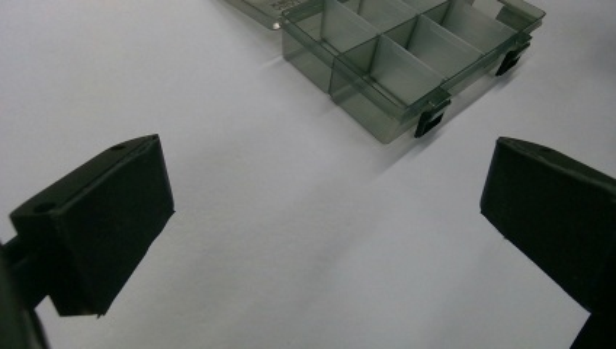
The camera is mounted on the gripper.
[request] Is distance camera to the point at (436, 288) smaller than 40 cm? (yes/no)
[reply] Yes.
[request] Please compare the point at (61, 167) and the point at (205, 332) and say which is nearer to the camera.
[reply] The point at (205, 332).
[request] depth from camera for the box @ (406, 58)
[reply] 23.4 cm.
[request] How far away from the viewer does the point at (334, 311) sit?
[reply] 17.2 cm.
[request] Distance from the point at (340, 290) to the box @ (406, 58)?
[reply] 17.0 cm.
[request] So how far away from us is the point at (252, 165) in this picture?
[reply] 21.8 cm.
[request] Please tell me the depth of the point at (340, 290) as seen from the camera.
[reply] 17.8 cm.
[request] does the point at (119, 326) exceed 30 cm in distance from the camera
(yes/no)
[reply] No.
